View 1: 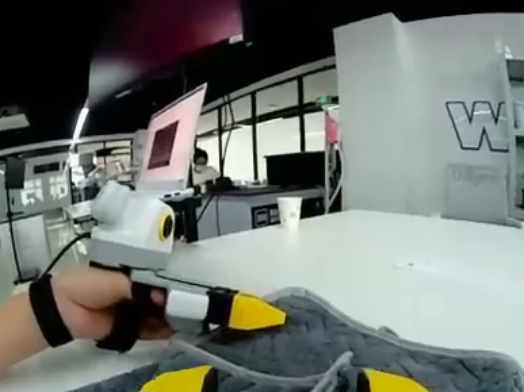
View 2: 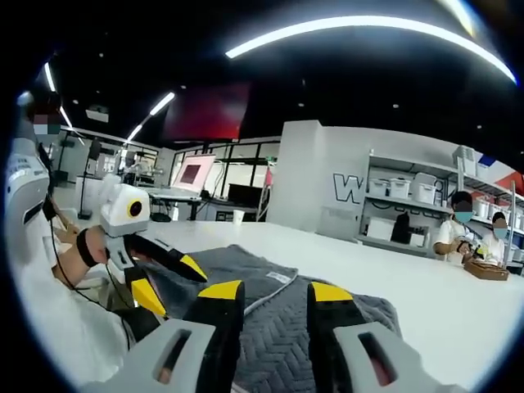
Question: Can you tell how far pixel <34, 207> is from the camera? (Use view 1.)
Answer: 458.3 centimetres

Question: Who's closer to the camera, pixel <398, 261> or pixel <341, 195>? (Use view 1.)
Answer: pixel <398, 261>

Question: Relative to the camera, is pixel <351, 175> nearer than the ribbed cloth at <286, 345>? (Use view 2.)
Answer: no

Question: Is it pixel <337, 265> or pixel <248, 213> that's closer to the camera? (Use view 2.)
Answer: pixel <337, 265>

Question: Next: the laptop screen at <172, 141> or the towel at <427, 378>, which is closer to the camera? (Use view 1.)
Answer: the towel

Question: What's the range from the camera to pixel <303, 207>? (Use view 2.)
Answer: 278.3 centimetres

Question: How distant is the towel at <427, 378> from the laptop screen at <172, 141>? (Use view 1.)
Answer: 68.2 centimetres

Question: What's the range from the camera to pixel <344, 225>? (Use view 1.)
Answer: 79.1 centimetres

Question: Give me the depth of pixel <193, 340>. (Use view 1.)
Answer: 22.2 centimetres

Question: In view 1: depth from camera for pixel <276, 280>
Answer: 39.6 centimetres

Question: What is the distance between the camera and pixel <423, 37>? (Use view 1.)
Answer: 222.0 centimetres

